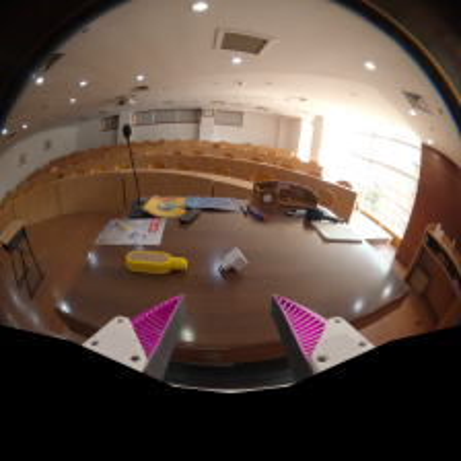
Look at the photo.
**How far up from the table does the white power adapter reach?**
2.1 inches

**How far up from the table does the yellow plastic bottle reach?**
1.4 inches

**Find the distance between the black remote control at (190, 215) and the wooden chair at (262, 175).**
95.4 inches

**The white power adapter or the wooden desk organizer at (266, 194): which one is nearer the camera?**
the white power adapter

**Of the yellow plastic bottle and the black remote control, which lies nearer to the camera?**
the yellow plastic bottle

